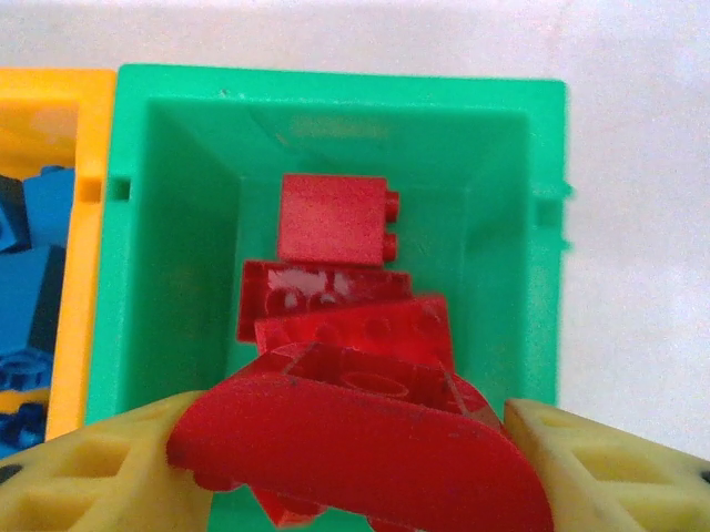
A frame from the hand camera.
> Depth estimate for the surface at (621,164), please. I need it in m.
about 0.184 metres
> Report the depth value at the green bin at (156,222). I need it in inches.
about 4.9 inches
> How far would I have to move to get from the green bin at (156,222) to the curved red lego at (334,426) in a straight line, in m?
about 0.088 metres
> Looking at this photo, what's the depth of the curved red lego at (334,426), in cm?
about 6.3 centimetres
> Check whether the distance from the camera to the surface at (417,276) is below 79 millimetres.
no
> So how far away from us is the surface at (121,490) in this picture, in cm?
about 5.8 centimetres
